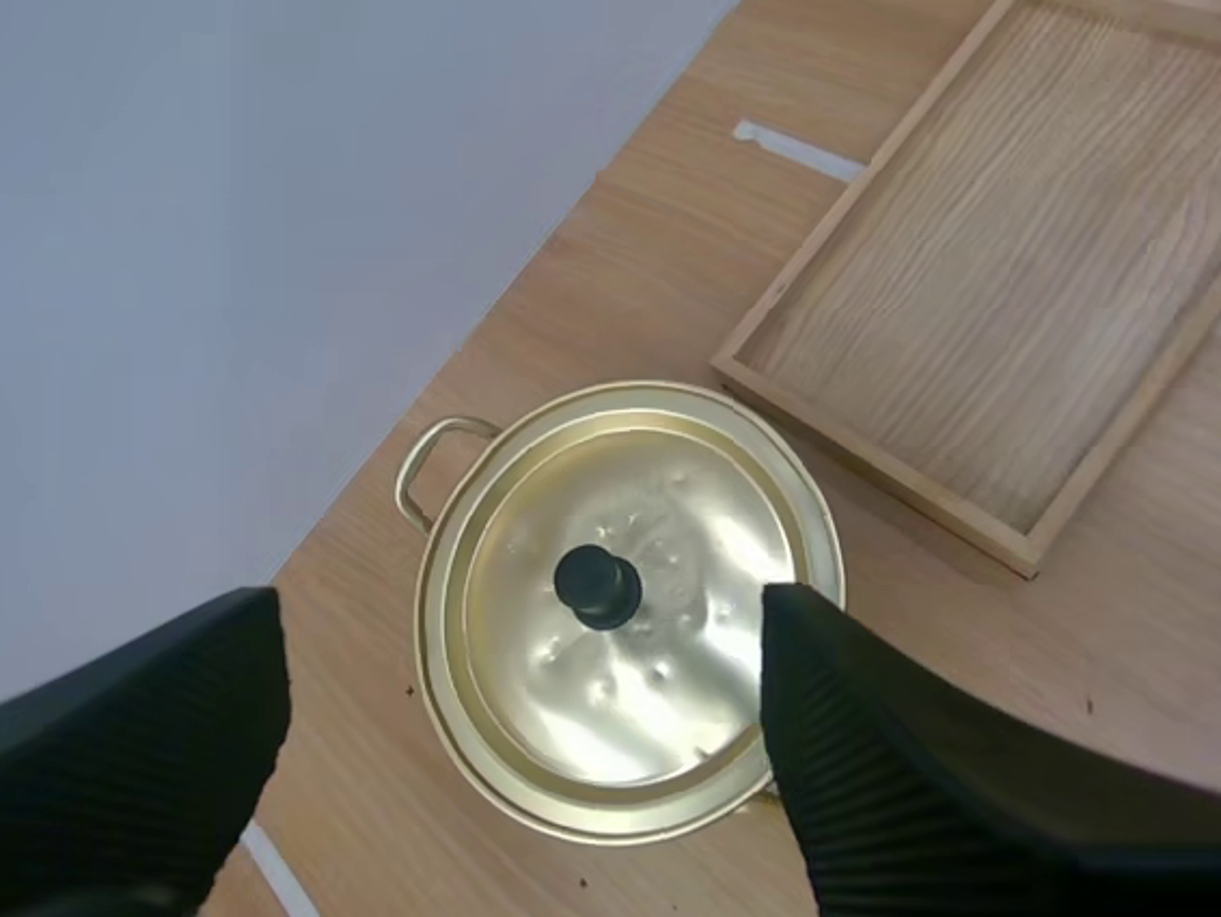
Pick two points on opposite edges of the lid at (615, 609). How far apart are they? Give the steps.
Real size ≈ 17.0 cm
Opposite edges: (529, 826), (704, 389)
Size in the image = √((704 − 529)² + (826 − 389)²) = 471 px
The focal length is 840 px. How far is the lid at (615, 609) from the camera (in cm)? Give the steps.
Distance = focal length × real size ÷ size in the image = 840 × 17.0 ÷ 471 = 30.3 cm
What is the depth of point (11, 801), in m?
0.07
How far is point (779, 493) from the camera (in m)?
0.30
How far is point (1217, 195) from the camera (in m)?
0.35
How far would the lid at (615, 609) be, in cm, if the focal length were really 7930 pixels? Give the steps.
Distance = focal length × real size ÷ size in the image = 7930 × 17.0 ÷ 471 = 286.2 cm
